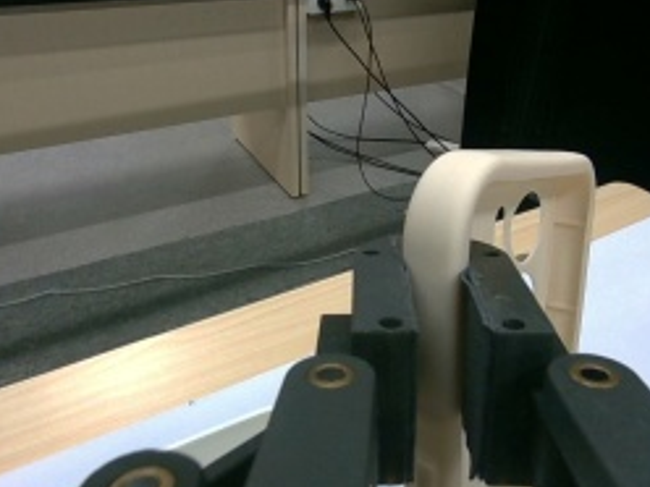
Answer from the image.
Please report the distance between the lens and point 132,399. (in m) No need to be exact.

Around 0.44 metres.

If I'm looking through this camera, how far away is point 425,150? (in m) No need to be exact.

It's about 2.26 metres away.

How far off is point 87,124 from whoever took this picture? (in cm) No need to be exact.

I'd estimate 158 centimetres.

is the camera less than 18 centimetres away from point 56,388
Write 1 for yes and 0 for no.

0

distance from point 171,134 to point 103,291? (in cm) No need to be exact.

Roughly 99 centimetres in a straight line.

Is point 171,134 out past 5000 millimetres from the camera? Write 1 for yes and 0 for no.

0

